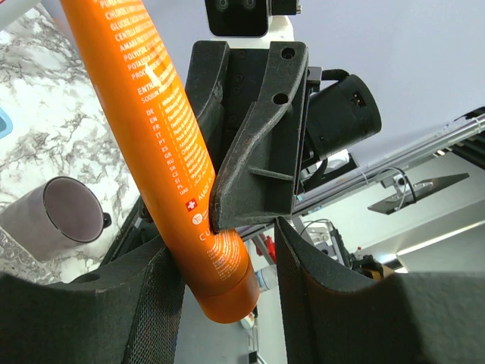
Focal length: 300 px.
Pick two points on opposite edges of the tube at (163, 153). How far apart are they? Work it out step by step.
Physical span ~ 2.5 cm
Endpoints: (129, 168), (202, 138)
Span in pixels = sqrt((202 - 129)**2 + (168 - 138)**2) = 79 px
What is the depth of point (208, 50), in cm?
17.6
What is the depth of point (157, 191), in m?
0.09
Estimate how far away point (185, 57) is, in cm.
75.9
